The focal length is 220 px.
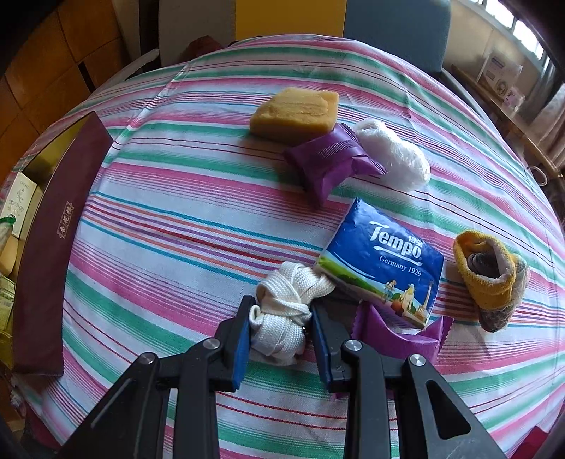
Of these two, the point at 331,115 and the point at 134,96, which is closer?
the point at 331,115

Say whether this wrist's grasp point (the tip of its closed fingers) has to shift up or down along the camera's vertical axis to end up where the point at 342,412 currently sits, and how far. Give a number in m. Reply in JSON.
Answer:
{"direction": "down", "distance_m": 0.059}

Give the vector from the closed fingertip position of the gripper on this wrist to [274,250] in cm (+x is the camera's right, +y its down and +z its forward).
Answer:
(-0.5, -3.4, 0.5)

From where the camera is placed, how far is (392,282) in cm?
10.1

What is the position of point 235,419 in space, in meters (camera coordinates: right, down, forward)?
(-0.026, 0.098, 0.092)

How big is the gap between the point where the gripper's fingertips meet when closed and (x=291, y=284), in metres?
0.03

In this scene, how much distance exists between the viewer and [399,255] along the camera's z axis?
106 mm

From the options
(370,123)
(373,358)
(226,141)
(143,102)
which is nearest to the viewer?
(373,358)

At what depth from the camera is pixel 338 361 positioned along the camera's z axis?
0.232ft

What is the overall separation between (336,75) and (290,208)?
8.09 inches

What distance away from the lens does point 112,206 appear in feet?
0.48

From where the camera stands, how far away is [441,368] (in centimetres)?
10.1

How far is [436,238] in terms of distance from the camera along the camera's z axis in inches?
5.48

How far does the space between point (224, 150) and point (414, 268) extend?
0.551 ft

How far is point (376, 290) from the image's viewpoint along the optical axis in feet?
0.33

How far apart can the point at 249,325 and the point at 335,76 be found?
0.28 metres

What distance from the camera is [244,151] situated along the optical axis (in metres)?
0.17

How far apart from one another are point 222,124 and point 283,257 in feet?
0.49

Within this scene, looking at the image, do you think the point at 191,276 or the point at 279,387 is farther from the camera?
the point at 191,276

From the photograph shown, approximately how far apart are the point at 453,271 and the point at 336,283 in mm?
106

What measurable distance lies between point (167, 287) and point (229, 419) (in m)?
0.09

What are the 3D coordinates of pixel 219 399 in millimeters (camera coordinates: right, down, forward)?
(-35, 87, 96)

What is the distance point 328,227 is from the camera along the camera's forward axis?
142 mm

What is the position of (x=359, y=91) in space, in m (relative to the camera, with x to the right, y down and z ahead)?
(0.095, -0.187, 0.201)

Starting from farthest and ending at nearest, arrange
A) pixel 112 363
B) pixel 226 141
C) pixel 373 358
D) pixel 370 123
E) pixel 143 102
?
1. pixel 143 102
2. pixel 226 141
3. pixel 370 123
4. pixel 112 363
5. pixel 373 358

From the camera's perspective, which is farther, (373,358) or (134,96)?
(134,96)

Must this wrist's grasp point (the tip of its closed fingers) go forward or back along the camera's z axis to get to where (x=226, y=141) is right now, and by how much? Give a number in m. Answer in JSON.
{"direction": "forward", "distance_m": 0.044}
